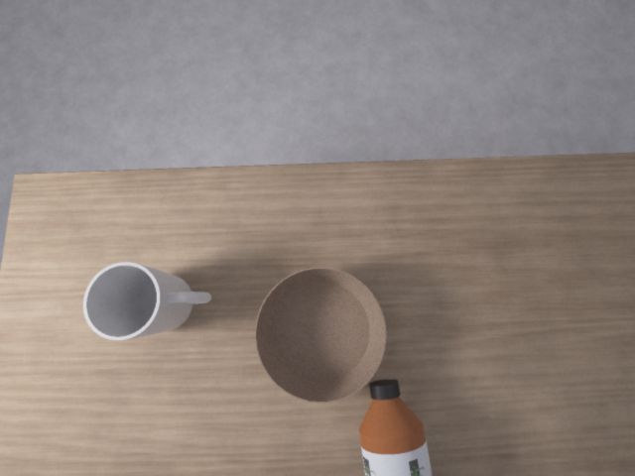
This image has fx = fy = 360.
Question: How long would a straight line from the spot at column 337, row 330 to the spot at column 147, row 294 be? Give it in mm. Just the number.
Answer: 225

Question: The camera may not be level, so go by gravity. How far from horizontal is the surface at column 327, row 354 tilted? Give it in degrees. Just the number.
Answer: 0

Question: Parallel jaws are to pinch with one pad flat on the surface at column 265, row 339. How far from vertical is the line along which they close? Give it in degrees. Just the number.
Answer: 76

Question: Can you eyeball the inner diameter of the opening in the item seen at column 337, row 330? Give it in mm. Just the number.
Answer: 129

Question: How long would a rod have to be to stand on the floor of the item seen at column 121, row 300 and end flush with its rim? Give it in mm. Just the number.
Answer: 90

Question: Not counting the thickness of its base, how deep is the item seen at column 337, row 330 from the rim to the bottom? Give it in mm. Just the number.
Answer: 47

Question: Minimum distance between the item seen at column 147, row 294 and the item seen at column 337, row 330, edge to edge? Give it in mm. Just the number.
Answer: 53

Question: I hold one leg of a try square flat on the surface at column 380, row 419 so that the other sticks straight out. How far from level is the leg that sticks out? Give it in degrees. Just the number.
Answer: 45

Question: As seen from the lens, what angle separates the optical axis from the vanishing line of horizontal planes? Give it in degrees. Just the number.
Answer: 79

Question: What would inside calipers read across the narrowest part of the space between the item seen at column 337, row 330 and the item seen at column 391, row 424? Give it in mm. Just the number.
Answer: 7

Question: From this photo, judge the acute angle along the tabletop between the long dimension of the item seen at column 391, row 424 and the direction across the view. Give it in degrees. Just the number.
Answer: 82

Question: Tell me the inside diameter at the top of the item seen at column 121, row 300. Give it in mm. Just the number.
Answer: 65

